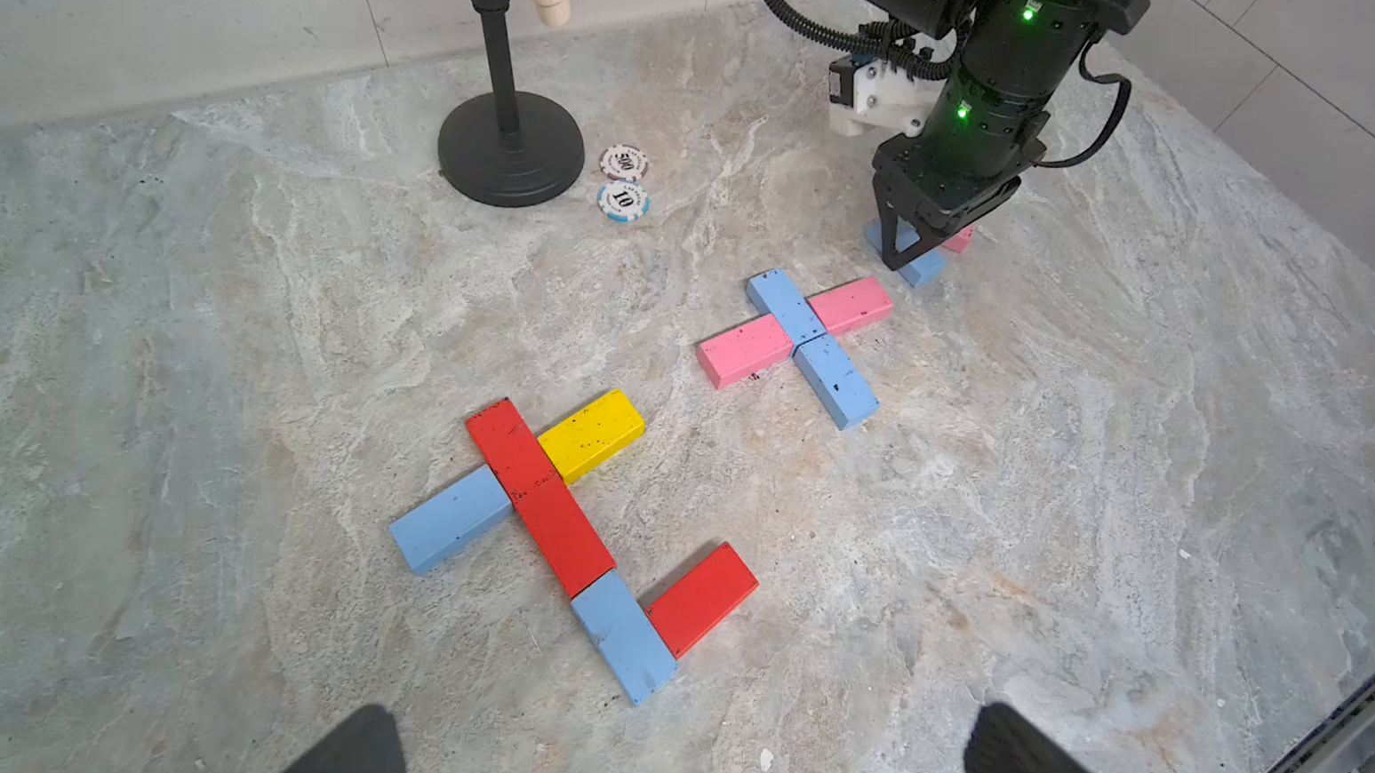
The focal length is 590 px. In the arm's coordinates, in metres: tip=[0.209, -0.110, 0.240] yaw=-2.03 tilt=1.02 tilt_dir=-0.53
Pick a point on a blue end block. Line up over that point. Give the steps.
Blue end block: pixel (636, 654)
Spot straight below the gripper: (631, 758)
Offset right in the image ≈ 0.000 m
Offset up in the image ≈ 0.043 m
Image right, in the arm's axes = (cos(yaw), sin(yaw)) = (cos(-2.03), sin(-2.03)) = (-0.443, -0.896)
Image up, in the arm's axes = (-sin(yaw), cos(yaw)) = (0.896, -0.443)
Move = offset right · image right + offset up · image up = 0.000 · (-0.443, -0.896) + 0.043 · (0.896, -0.443) = (0.039, -0.019) m
New position = tip + move = (0.209, -0.110) + (0.039, -0.019) = (0.248, -0.129) m
Length of the move = √(0.039² + (-0.019)²) = 0.043 m
Lined up already (within 0.02 m)? 0.043 ≥ 0.02, so no
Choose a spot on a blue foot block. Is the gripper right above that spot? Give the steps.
Blue foot block: pixel (838, 384)
Spot straight below the gripper: (631, 758)
Offset right in the image ≈ 0.130 m
Offset up in the image ≈ 0.204 m
Image right, in the arm's axes = (cos(yaw), sin(yaw)) = (cos(-2.03), sin(-2.03)) = (-0.443, -0.896)
Image up, in the arm's axes = (-sin(yaw), cos(yaw)) = (0.896, -0.443)
Move = offset right · image right + offset up · image up = 0.130 · (-0.443, -0.896) + 0.204 · (0.896, -0.443) = (0.125, -0.207) m
New position = tip + move = (0.209, -0.110) + (0.125, -0.207) = (0.334, -0.317) m
Length of the move = √(0.125² + (-0.207)²) = 0.242 m
Lined up (within 0.02 m)? 0.242 ≥ 0.02, so no
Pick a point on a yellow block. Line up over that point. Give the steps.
Yellow block: pixel (607, 424)
Spot straight below the gripper: (631, 758)
Offset right in the image ≈ -0.023 m
Offset up in the image ≈ 0.166 m
Image right, in the arm's axes = (cos(yaw), sin(yaw)) = (cos(-2.03), sin(-2.03)) = (-0.443, -0.896)
Image up, in the arm's axes = (-sin(yaw), cos(yaw)) = (0.896, -0.443)
Move = offset right · image right + offset up · image up = -0.023 · (-0.443, -0.896) + 0.166 · (0.896, -0.443) = (0.159, -0.053) m
New position = tip + move = (0.209, -0.110) + (0.159, -0.053) = (0.368, -0.163) m
Length of the move = √(0.159² + (-0.053)²) = 0.168 m
Lined up already (within 0.02 m)? 0.168 ≥ 0.02, so no
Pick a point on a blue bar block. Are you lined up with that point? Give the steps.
Blue bar block: pixel (773, 295)
Spot straight below the gripper: (631, 758)
Offset right in the image ≈ 0.090 m
Offset up in the image ≈ 0.270 m
Image right, in the arm's axes = (cos(yaw), sin(yaw)) = (cos(-2.03), sin(-2.03)) = (-0.443, -0.896)
Image up, in the arm's axes = (-sin(yaw), cos(yaw)) = (0.896, -0.443)
Move = offset right · image right + offset up · image up = 0.090 · (-0.443, -0.896) + 0.270 · (0.896, -0.443) = (0.202, -0.200) m
New position = tip + move = (0.209, -0.110) + (0.202, -0.200) = (0.411, -0.310) m
Length of the move = √(0.202² + (-0.200)²) = 0.284 m
Lined up (within 0.02 m)? 0.284 ≥ 0.02, so no
